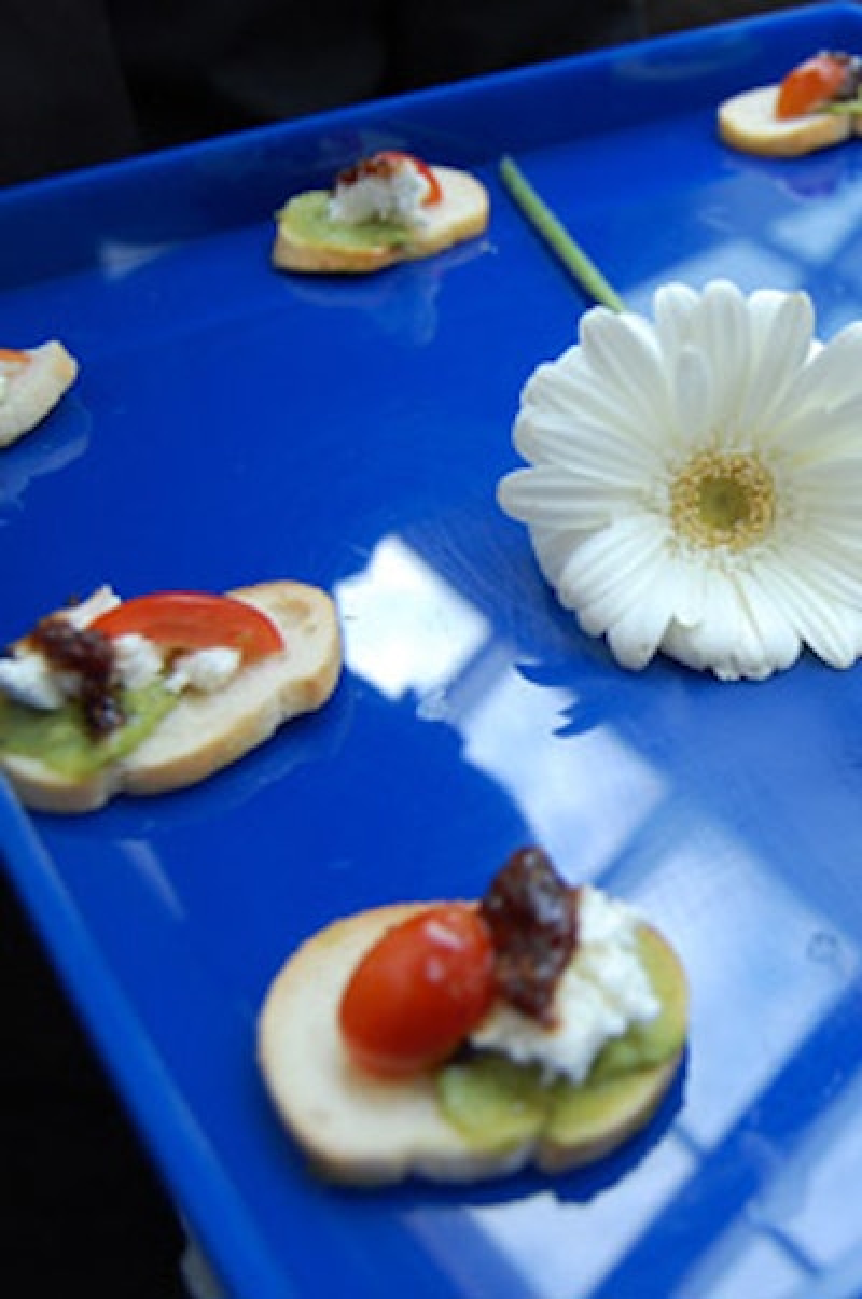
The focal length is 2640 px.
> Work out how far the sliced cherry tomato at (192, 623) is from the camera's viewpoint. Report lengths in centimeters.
Approximately 43.1 centimeters
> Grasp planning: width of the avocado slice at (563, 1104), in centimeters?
Approximately 1.8 centimeters
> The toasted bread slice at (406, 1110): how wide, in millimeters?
Approximately 38 millimeters
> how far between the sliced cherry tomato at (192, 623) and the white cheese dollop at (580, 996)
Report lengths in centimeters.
Approximately 10.5 centimeters
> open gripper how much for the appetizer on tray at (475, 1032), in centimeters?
Approximately 3.8 centimeters
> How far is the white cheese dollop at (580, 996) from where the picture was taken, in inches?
Approximately 14.2 inches
